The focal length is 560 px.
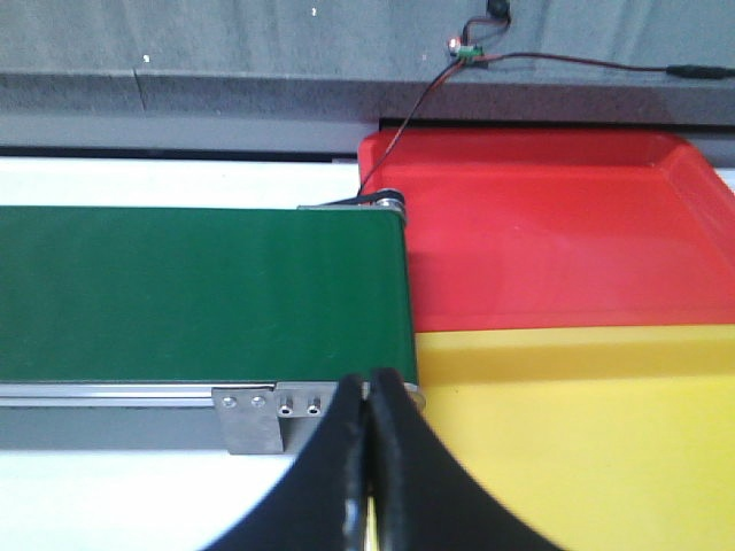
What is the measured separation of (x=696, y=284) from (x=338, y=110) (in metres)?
0.34

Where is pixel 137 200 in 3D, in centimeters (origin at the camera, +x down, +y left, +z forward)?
(-5.7, 21.0, 52.6)

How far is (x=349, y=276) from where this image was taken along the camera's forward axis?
0.36m

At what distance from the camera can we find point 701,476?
0.34 m

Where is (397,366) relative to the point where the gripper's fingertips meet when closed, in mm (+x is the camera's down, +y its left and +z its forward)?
(26, -16, 196)

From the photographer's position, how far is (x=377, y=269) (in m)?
0.37

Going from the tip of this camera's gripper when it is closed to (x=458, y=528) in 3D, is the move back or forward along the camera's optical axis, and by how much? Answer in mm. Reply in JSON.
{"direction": "back", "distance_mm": 54}

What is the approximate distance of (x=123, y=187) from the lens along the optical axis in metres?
0.54

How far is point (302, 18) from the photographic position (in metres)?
0.61

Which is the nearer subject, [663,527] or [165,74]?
[663,527]

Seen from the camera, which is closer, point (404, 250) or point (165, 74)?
point (404, 250)

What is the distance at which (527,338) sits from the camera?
37.9 cm

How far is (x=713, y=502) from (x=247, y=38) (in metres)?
0.54

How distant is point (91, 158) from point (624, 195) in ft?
1.74

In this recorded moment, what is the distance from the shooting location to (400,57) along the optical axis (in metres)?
0.55

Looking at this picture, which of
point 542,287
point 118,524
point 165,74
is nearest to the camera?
point 118,524

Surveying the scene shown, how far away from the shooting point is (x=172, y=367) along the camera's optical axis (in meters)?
0.31

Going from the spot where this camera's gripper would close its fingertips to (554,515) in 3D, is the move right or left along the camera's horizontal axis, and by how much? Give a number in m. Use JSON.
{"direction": "right", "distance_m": 0.105}

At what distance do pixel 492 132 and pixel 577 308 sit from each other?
206mm

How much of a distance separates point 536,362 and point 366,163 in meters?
0.25

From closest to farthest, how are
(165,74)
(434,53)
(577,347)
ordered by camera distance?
(577,347)
(165,74)
(434,53)

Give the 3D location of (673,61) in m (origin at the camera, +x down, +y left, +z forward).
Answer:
(-0.196, -0.302, 0.557)

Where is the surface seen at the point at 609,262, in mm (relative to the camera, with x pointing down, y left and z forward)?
(0, -207, 481)

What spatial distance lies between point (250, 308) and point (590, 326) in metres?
0.23

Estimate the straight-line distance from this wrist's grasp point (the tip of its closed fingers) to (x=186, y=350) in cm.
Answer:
22.6

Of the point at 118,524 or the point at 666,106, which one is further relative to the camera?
the point at 666,106

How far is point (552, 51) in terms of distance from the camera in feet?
1.85
